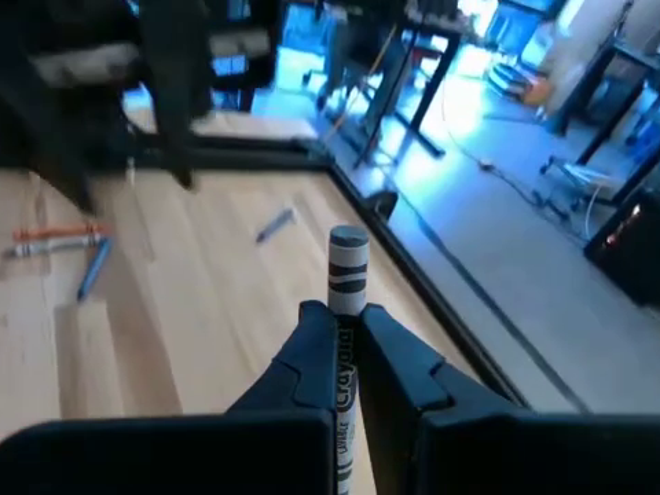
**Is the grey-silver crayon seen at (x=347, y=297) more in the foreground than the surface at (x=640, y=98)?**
yes

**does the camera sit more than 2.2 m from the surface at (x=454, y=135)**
yes

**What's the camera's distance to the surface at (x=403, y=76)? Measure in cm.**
284.9 cm

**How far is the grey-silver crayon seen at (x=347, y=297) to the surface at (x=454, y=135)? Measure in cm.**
383.2 cm

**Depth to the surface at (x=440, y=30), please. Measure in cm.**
257.2 cm

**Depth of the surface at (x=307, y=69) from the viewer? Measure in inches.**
140.3 in

